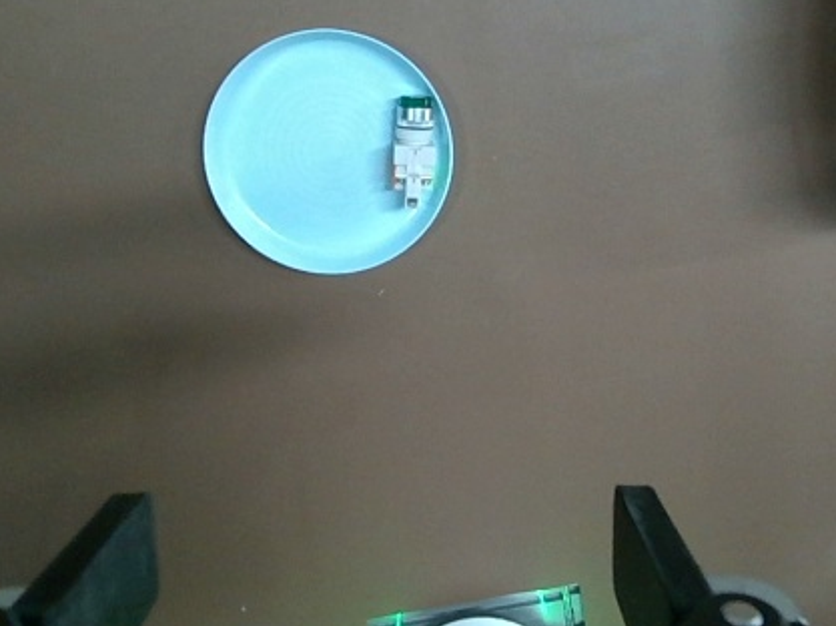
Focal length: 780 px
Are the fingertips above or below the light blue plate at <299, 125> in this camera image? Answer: below
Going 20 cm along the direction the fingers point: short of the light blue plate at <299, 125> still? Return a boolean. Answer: true
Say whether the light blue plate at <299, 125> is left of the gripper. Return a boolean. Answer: true
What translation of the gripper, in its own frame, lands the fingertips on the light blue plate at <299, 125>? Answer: left by 9.4 cm, up by 9.1 cm, forward by 42.9 cm
